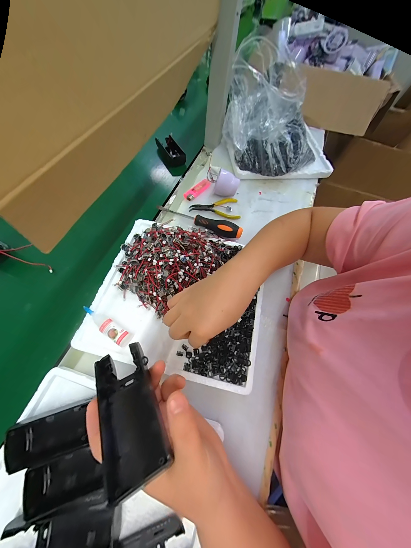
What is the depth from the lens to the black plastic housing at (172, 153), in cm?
48.2
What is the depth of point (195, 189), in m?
0.422
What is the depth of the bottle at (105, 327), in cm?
27.1
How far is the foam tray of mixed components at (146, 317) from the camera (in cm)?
29.5
